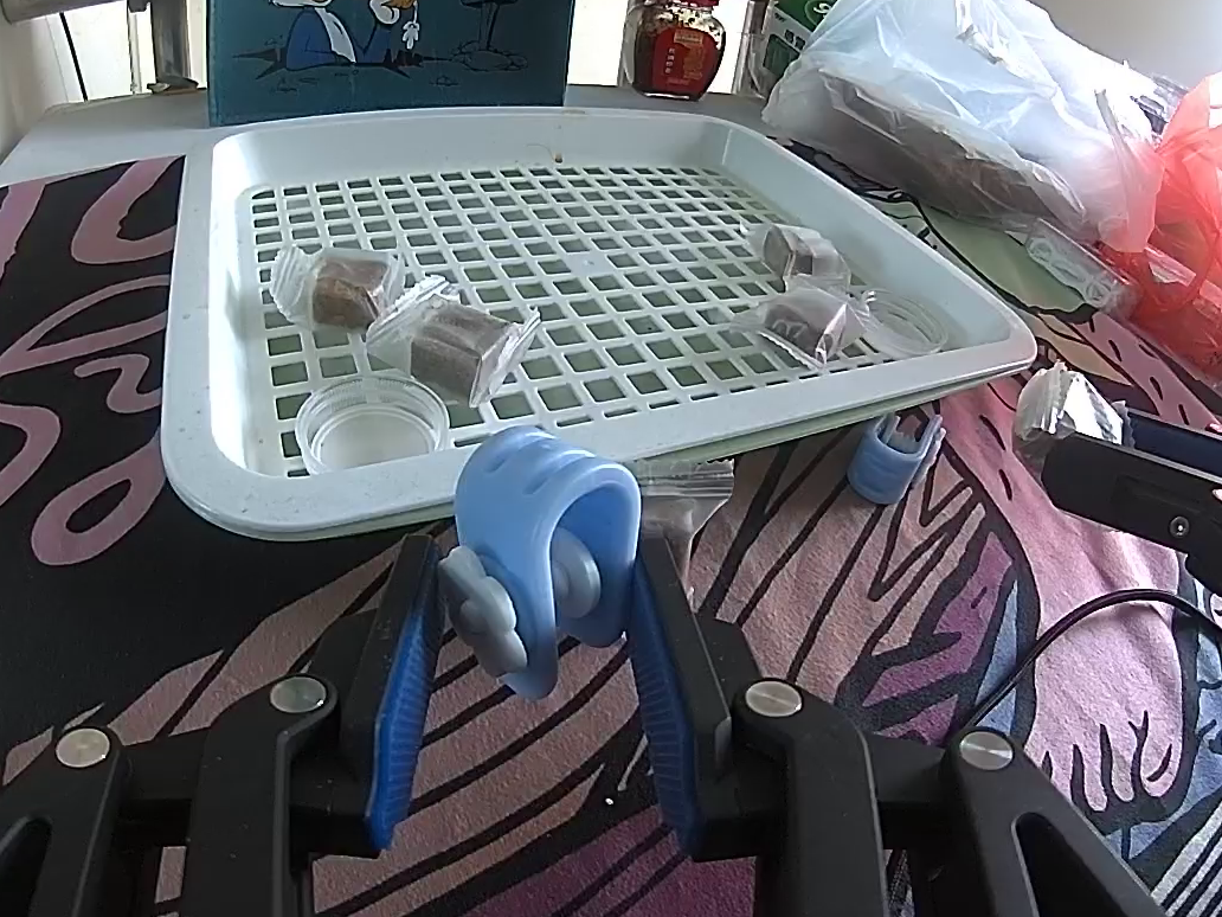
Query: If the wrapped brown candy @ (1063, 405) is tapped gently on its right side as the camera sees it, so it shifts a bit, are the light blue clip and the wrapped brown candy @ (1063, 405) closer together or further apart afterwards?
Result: Closer together
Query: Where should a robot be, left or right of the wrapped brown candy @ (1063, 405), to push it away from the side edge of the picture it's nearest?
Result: Right
